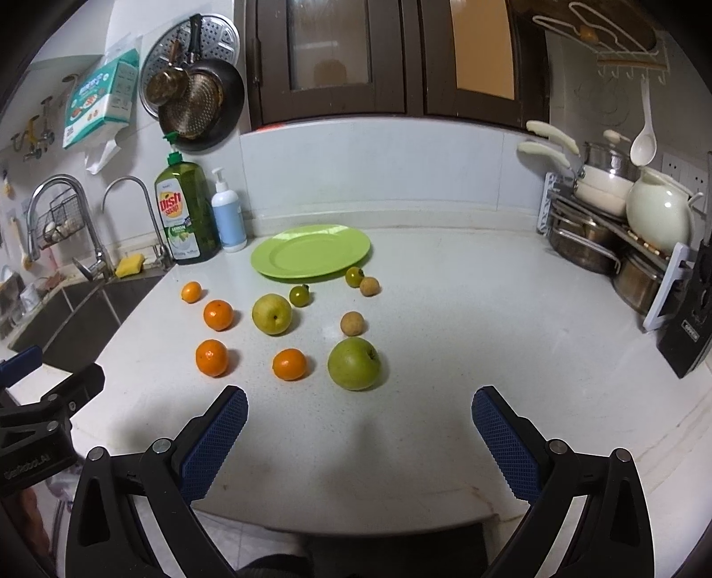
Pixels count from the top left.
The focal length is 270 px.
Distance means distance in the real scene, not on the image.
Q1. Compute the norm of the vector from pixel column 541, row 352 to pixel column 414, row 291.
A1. ~0.201 m

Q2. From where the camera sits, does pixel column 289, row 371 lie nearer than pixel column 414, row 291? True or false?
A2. True

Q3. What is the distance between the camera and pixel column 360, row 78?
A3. ~0.476 m

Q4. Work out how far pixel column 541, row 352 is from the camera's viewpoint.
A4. ~0.282 m

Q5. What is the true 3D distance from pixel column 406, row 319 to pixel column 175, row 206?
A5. ~0.498 m

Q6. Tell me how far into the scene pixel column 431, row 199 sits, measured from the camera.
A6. ~0.581 m

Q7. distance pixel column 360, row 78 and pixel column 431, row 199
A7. ~0.346 m

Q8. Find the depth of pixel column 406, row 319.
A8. ~0.347 m

